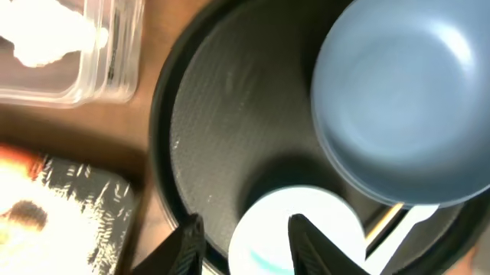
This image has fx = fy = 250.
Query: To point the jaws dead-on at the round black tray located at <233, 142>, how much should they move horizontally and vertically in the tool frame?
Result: 1.3cm left, 4.6cm down.
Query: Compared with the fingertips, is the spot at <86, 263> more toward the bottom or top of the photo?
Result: Bottom.
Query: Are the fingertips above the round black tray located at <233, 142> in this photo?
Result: No.
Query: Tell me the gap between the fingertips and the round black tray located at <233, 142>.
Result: Roughly 16.7cm.
